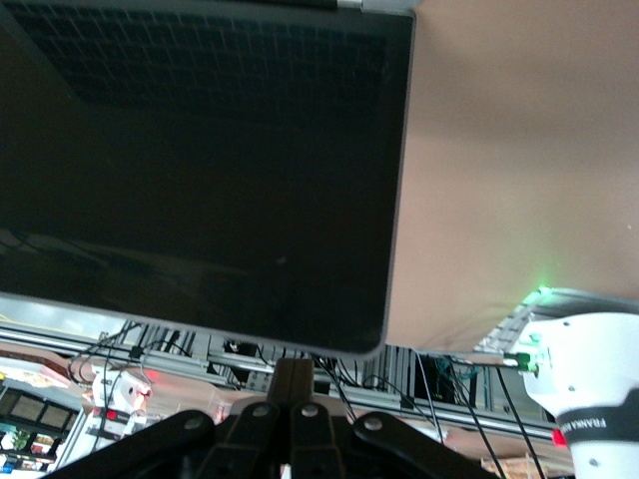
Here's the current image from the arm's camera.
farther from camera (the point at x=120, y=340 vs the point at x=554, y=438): the point at x=120, y=340
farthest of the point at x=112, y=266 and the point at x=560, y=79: the point at x=560, y=79
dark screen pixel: x=200, y=169
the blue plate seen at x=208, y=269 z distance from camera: no blue plate in view
